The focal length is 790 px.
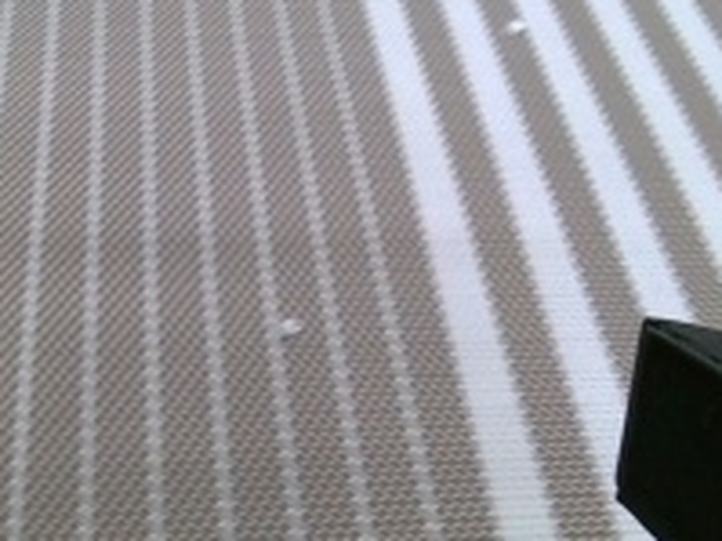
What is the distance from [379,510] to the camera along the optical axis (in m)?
0.15

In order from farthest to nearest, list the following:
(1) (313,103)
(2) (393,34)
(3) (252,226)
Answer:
(2) (393,34) → (1) (313,103) → (3) (252,226)

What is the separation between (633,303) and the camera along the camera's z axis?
0.615ft

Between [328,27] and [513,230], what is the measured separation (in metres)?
0.08

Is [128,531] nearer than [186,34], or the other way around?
[128,531]

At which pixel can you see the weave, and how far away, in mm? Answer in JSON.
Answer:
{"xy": [259, 241], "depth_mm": 178}

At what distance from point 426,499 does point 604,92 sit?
0.13 meters

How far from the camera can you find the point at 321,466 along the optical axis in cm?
15.0

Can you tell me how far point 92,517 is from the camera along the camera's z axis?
0.14 metres

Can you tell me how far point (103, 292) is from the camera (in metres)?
0.16

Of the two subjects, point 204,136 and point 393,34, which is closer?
point 204,136

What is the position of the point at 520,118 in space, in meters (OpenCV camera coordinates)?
(0.040, -0.039, 0.217)

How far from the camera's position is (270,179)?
0.622 ft

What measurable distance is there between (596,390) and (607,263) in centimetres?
3.5

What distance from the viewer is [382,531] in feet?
0.47

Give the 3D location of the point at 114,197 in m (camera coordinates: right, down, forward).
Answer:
(-0.057, -0.017, 0.178)

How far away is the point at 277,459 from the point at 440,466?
0.03 meters

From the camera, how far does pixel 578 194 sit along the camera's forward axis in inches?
8.06
